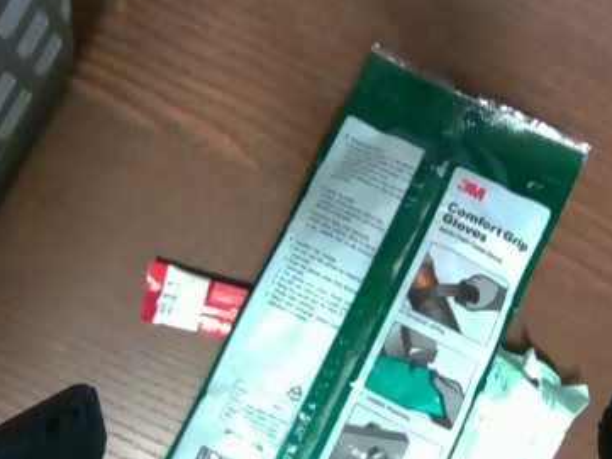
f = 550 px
### Tell me the distance from the viewpoint to the small red packet located at [195, 300]. Use cm. Just the number.
30.9

### Is the small red packet located at [195, 300] to the gripper's left or to its right?
left

